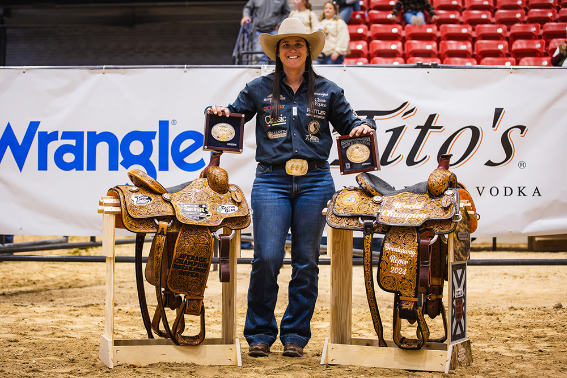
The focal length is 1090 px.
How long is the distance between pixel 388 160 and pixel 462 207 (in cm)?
329

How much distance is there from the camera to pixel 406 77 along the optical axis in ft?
28.8

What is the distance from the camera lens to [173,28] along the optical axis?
89.8 ft

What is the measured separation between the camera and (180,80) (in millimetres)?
8891

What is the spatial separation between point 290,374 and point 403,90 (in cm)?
400

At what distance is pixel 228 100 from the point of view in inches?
349

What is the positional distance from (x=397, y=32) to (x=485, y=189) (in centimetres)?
1147

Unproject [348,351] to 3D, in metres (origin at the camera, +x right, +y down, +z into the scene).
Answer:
(0.34, 0.85, 5.71)

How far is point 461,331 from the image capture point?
5.69m

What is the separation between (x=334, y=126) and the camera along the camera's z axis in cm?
642

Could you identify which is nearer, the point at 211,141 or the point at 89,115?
the point at 211,141

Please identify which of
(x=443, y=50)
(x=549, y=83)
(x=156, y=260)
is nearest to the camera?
(x=156, y=260)

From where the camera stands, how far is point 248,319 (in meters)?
6.19

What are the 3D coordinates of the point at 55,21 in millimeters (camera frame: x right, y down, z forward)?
(-5716, -4200, 27375)

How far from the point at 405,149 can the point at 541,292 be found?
262 cm

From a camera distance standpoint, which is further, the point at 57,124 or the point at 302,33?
the point at 57,124

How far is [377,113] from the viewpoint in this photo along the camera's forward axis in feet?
28.8

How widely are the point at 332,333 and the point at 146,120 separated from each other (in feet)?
11.5

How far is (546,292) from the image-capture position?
1034 cm

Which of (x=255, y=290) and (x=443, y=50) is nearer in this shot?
(x=255, y=290)

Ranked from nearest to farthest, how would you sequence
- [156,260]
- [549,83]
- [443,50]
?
[156,260] < [549,83] < [443,50]

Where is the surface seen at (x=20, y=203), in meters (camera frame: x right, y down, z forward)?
(-2.14, 0.12, 8.85)

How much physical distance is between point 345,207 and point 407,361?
854 mm
